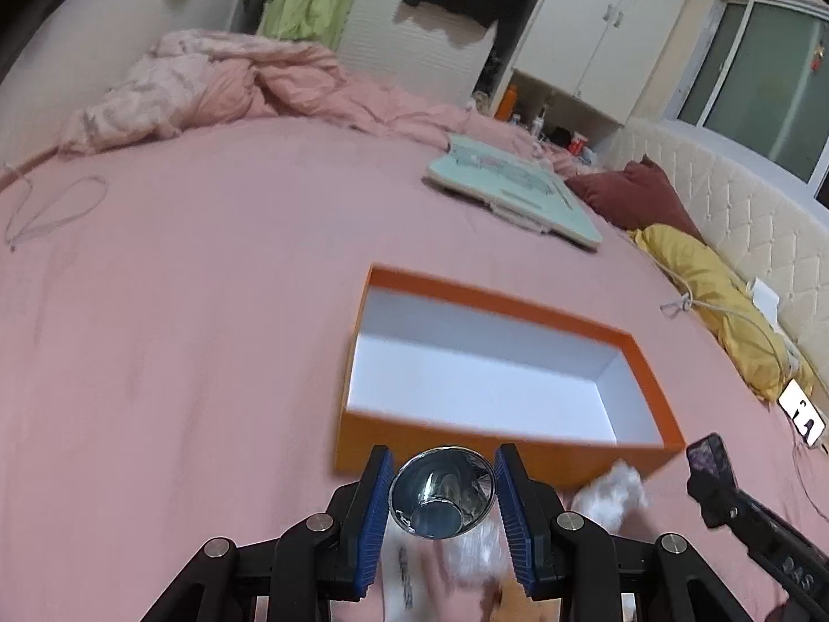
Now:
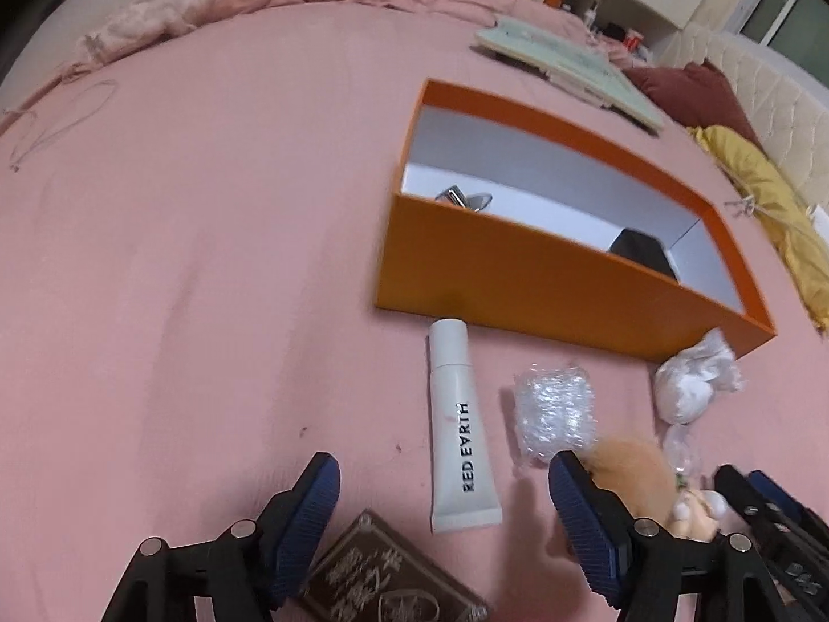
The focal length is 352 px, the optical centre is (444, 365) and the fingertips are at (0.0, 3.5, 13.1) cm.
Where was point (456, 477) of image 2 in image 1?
[400, 599]
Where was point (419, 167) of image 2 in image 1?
[368, 338]
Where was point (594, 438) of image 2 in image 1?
[504, 566]
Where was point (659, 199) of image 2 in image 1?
[580, 341]
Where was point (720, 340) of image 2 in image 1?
[625, 467]
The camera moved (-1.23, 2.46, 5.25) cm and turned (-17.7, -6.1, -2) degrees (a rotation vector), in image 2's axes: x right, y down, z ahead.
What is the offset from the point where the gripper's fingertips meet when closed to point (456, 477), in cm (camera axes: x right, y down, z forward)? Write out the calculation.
Match in image 1: (400, 599)
Lens distortion: too large to triangulate
Depth by eye ~ 12.5 cm
Right of the camera = (x - centre x) * depth / focal length = (456 - 444) * 12.5 / 352 = 0.4 cm
Down from the camera = (y - centre y) * depth / focal length = (477 - 365) * 12.5 / 352 = 4.0 cm
From the fingertips = (right, down, depth) - fingertips = (0.4, 4.0, 12.5) - (0.0, 3.5, 13.1) = (0.4, 0.5, -0.6) cm
Between the fingers? yes
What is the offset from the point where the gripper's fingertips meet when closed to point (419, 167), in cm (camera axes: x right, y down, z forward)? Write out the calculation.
Match in image 1: (368, 338)
Lens distortion: too large to triangulate
Depth by eye ~ 20.8 cm
Right of the camera ~ -1.7 cm
Down from the camera ~ -13.2 cm
From the fingertips = (right, down, depth) - fingertips = (-1.7, -13.2, 20.8) - (0.0, 3.5, 13.1) = (-1.7, -16.7, 7.7) cm
Between the fingers? no
